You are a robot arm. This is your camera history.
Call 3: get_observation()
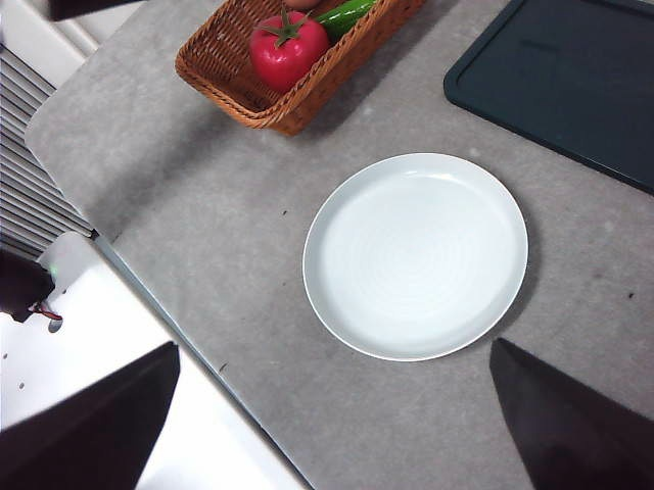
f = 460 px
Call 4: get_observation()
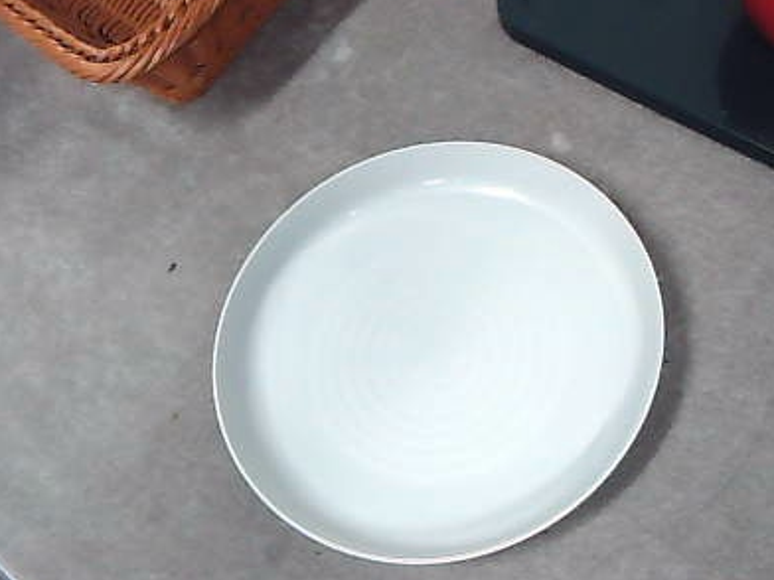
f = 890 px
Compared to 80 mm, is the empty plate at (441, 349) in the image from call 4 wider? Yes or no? yes
